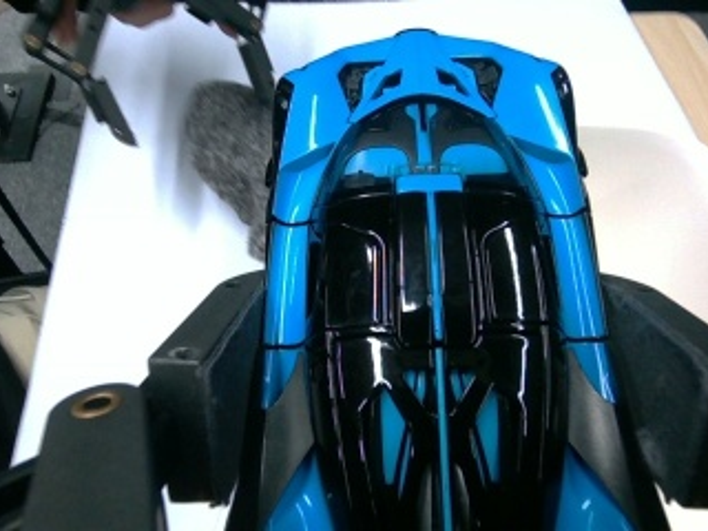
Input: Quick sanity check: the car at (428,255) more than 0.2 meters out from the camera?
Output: no
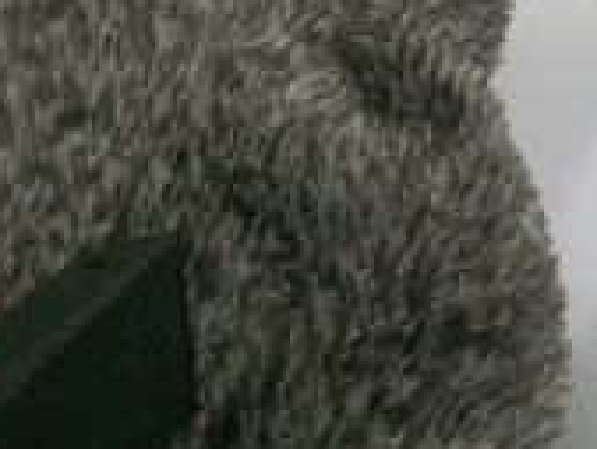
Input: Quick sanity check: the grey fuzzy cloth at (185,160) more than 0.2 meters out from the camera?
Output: no
